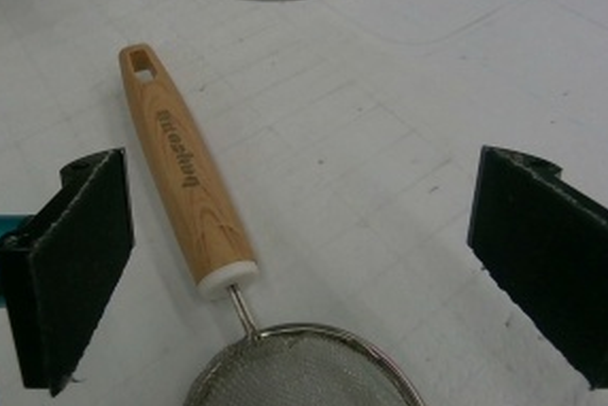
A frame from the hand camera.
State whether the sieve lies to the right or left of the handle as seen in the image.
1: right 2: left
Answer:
1
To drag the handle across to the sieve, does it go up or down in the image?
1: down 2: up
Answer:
1
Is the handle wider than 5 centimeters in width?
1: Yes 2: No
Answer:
2
